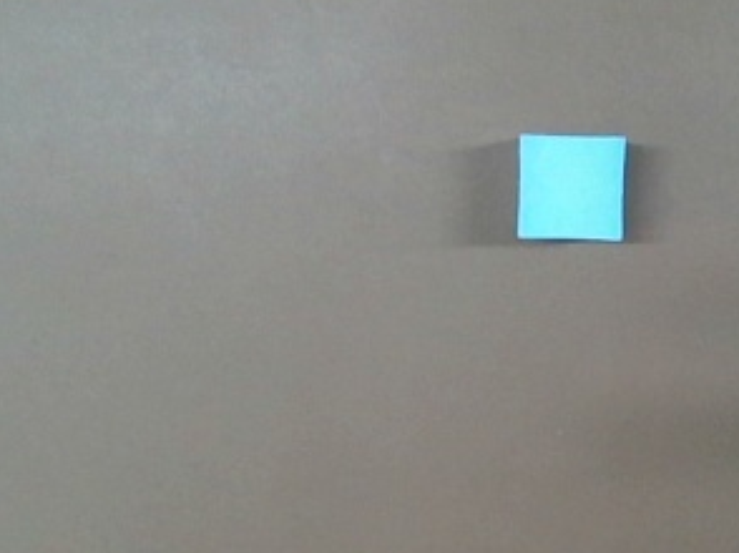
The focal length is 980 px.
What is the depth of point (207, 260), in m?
0.636
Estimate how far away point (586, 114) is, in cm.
61.7
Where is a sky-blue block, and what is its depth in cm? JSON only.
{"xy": [569, 174], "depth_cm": 56.0}
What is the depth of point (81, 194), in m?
0.633
